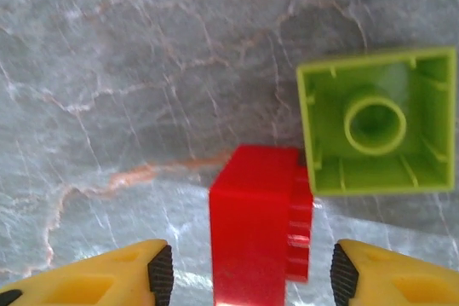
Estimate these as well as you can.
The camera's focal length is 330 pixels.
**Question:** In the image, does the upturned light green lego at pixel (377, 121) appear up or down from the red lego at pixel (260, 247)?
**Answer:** Up

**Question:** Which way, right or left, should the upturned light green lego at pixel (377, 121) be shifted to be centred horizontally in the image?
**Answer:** Left

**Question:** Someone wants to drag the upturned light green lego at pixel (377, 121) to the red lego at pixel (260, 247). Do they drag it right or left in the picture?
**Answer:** Left

